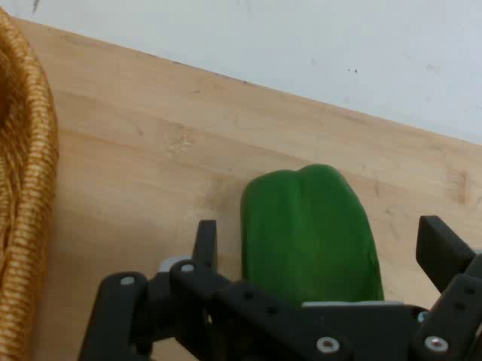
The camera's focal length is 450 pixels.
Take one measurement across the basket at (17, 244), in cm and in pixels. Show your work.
Physical size: about 12.9 cm
Edges: (28, 44), (28, 338)
Apparent size = 338 - 44 = 294 px
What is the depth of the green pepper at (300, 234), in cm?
19.7
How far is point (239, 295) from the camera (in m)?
0.114
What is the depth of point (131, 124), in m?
0.287
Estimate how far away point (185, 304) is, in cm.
13.4
